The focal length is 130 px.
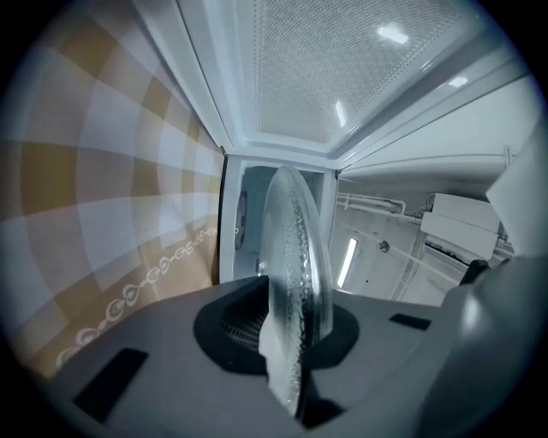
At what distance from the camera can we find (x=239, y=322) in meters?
0.07

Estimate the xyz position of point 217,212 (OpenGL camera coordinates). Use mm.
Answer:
(-110, 8, -240)

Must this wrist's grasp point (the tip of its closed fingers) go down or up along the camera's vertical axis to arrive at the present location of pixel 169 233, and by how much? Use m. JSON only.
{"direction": "up", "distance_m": 0.036}

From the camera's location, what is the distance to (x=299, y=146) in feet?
0.64

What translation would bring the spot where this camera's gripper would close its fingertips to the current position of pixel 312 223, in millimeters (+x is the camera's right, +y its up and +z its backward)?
(17, 49, 26)

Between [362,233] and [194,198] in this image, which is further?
[362,233]

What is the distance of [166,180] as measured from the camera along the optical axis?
0.10m

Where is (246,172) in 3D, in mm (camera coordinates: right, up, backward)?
(-68, 110, -309)

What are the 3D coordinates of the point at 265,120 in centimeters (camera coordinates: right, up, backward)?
(-1.0, 12.0, -14.0)

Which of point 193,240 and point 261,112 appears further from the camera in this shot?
point 193,240

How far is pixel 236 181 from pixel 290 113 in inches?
6.27

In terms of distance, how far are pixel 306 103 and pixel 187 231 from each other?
0.21m

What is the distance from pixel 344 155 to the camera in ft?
0.59

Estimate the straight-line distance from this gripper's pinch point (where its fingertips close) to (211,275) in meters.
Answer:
0.21

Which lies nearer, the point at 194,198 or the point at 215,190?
the point at 194,198

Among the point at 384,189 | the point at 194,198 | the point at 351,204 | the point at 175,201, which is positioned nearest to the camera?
the point at 175,201

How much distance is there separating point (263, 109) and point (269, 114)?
0.42 inches

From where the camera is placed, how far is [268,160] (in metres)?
0.24

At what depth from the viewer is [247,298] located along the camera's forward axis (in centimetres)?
7.6

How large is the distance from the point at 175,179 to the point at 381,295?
360.2 centimetres

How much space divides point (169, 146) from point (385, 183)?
3021 mm

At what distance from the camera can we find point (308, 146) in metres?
0.19

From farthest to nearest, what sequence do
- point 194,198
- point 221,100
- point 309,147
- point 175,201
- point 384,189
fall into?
point 384,189 > point 309,147 > point 194,198 > point 175,201 > point 221,100

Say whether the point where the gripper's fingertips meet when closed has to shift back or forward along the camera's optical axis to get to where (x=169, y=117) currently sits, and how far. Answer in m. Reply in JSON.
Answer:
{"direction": "back", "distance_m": 0.028}

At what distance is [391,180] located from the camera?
165.9cm

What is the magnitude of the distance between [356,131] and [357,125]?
0.039ft

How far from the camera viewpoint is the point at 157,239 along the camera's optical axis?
97 mm
